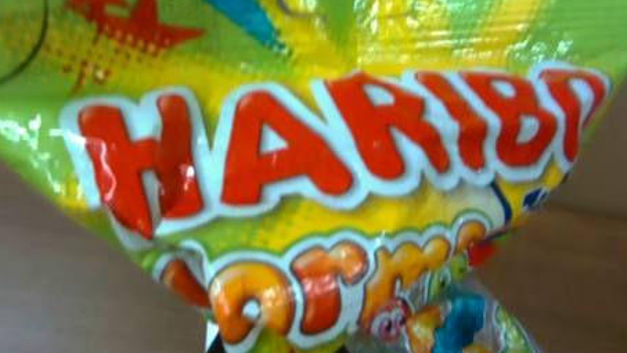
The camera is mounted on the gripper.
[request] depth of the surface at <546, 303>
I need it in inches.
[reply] About 14.1 in
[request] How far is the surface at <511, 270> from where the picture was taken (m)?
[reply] About 0.371 m
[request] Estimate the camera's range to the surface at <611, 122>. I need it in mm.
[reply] About 325 mm
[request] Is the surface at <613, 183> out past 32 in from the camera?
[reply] No
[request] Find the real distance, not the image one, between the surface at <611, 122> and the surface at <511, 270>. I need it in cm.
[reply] About 13.2 cm
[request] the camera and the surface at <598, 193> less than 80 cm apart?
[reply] Yes
